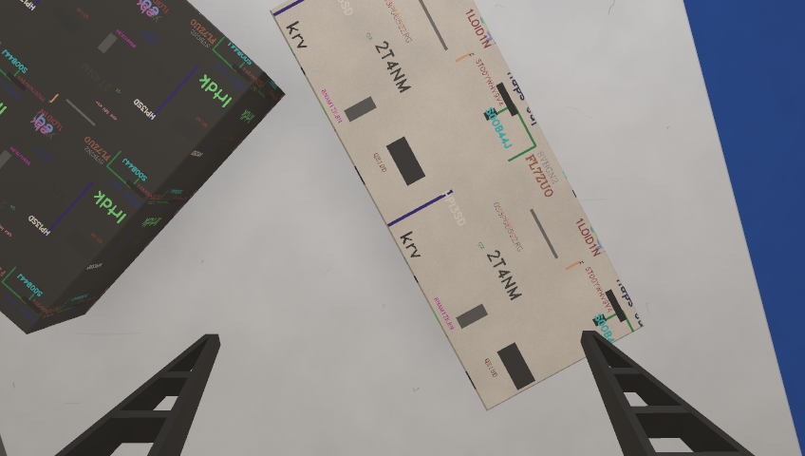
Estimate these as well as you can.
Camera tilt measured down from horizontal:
88°
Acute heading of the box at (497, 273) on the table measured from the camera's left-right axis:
62°
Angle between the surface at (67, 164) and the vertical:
90°
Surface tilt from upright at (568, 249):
90°
